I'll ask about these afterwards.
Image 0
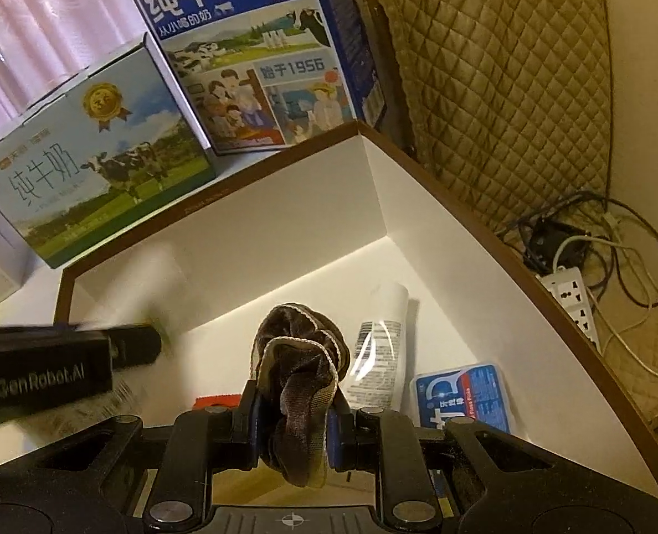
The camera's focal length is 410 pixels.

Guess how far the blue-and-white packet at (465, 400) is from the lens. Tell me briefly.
Somewhere near 21.1 cm.
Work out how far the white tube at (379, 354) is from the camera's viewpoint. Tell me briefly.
26.3 cm or so.
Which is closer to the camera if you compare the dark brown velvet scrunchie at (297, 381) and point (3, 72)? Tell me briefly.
Looks like the dark brown velvet scrunchie at (297, 381).
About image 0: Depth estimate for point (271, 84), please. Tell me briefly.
Approximately 43.2 cm.
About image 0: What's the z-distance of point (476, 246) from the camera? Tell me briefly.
19.5 cm.
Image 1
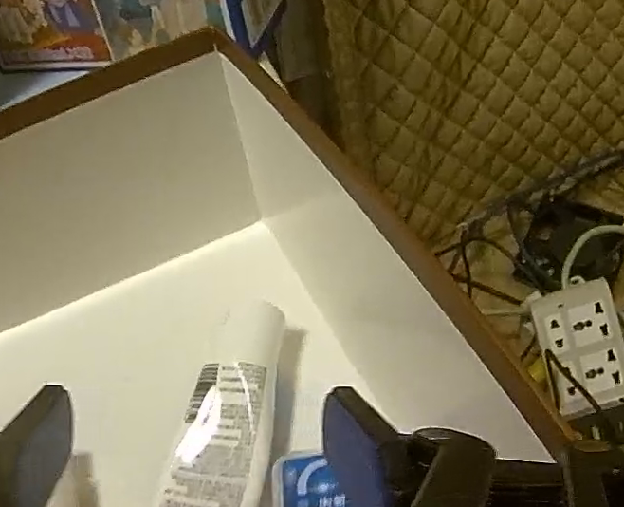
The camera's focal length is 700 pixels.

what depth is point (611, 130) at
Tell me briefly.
Roughly 73.1 cm from the viewpoint.
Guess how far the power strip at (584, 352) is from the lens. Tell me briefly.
Looks like 57.0 cm.
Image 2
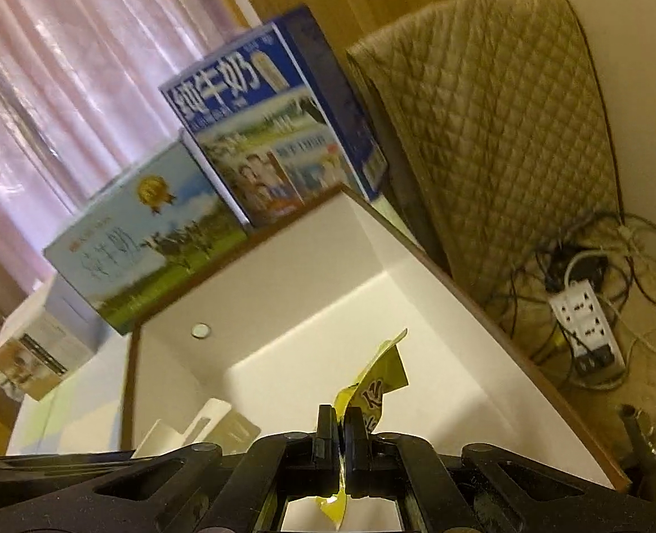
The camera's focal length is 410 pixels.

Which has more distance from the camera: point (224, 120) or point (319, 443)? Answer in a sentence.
I'd go with point (224, 120).
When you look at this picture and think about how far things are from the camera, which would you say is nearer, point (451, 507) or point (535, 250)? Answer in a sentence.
Point (451, 507) is closer to the camera.
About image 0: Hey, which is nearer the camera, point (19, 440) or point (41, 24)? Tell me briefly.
Should be point (19, 440).
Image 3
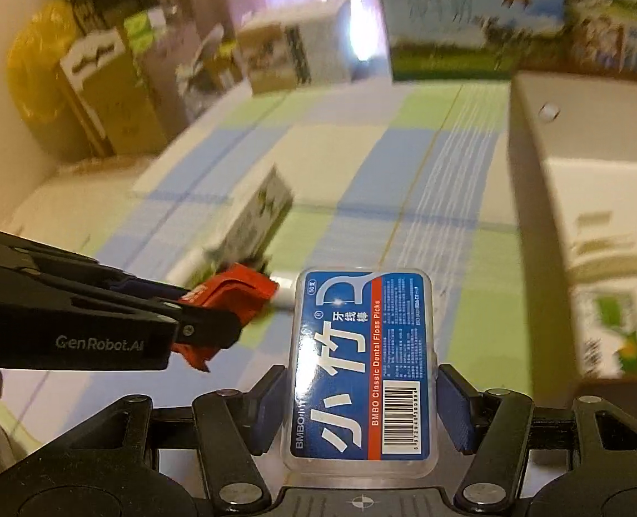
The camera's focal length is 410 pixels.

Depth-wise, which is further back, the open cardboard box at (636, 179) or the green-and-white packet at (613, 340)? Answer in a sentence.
The more distant is the open cardboard box.
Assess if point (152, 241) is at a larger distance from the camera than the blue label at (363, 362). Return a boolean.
True
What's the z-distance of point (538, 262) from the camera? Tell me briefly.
Roughly 24.2 cm.
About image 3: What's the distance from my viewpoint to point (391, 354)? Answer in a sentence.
The camera is 13.1 cm from point (391, 354).
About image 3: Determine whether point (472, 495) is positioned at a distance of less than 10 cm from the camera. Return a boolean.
True
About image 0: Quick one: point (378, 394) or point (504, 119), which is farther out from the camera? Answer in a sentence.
Point (504, 119) sits farther back.
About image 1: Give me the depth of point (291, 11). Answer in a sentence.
It's 56.2 cm away.
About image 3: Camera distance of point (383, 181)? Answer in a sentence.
That's 44.5 cm.
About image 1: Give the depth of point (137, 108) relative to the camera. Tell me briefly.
Looks like 29.4 cm.
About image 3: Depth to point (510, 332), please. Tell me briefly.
Somewhere near 28.0 cm.
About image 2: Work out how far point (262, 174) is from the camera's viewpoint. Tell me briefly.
Approximately 59.9 cm.
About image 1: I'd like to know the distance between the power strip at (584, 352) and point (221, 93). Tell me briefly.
About 40.8 cm.
